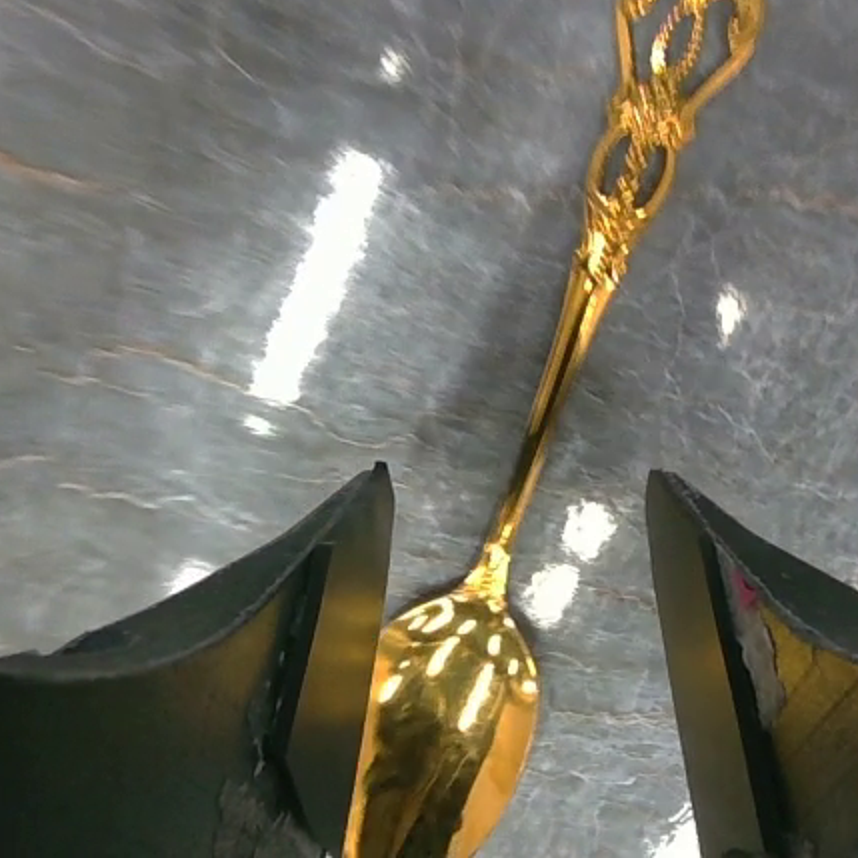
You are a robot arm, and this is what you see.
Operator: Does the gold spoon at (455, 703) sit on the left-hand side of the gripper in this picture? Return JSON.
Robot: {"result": true}
